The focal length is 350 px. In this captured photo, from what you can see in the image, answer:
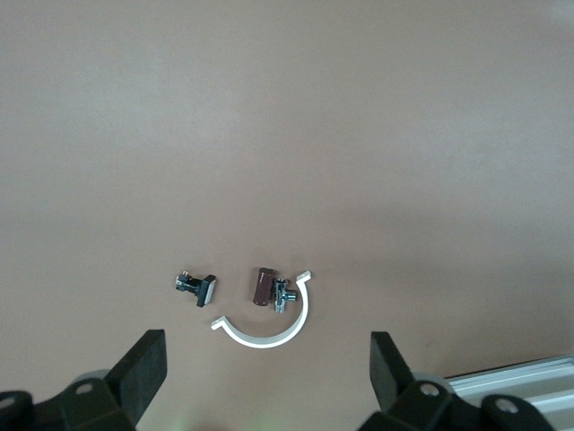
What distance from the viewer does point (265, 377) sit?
2.152 feet

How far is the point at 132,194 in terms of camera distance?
1.924 ft

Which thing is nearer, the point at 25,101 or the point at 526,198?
the point at 25,101

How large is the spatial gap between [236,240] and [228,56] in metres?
0.300

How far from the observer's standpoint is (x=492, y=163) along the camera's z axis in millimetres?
592

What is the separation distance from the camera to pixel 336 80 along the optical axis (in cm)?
56.0

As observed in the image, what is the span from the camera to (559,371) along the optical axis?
642 mm

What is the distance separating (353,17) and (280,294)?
1.539 feet

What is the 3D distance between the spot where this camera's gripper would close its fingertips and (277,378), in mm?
548

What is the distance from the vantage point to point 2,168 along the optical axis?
1.879 feet

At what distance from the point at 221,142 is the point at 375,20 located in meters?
0.312

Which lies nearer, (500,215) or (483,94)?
(483,94)

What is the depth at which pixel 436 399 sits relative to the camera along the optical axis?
0.327 ft

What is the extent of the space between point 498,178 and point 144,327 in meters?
0.681

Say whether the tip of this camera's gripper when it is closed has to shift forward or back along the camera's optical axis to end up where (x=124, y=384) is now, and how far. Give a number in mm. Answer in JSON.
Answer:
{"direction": "back", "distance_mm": 50}

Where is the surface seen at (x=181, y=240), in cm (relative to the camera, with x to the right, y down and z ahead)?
(-18.8, 3.6, 60.3)

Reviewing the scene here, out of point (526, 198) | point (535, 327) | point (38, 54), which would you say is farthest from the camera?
point (535, 327)

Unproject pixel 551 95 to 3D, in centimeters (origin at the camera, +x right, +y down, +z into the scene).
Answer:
(43.4, -20.5, 57.2)

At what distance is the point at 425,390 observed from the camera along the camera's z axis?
0.105m

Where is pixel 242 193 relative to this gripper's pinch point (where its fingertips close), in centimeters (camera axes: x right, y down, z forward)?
(-7.0, -10.6, 42.7)

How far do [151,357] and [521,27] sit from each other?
0.695m

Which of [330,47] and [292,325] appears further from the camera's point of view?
[292,325]

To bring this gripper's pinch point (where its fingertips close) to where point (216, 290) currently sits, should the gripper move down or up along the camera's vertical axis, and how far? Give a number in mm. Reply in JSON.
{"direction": "down", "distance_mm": 65}

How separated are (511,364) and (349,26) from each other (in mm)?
683

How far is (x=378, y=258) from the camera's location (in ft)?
2.028

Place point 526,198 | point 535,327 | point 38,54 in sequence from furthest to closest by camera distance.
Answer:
1. point 535,327
2. point 526,198
3. point 38,54

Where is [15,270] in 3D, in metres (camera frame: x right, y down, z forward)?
(-0.482, 0.090, 0.605)
